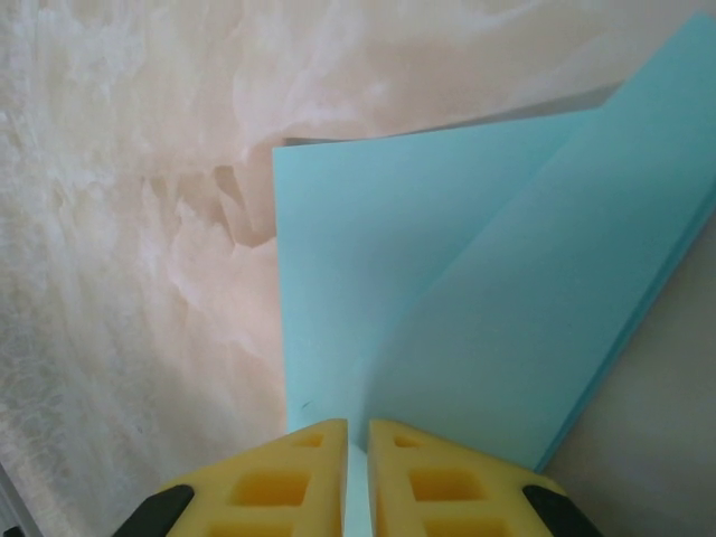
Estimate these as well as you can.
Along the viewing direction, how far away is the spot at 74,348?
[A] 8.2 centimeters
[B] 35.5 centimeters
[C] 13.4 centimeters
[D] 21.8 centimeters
[D]
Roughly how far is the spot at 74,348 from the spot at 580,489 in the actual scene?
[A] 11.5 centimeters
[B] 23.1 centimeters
[B]
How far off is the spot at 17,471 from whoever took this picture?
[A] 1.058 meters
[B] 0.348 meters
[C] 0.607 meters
[B]
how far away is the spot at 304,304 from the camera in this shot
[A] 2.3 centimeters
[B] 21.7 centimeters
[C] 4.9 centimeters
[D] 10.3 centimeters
[D]
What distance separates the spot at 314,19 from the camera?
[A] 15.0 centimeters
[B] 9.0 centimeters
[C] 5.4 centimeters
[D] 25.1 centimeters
[B]
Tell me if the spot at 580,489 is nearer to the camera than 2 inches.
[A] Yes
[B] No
[B]
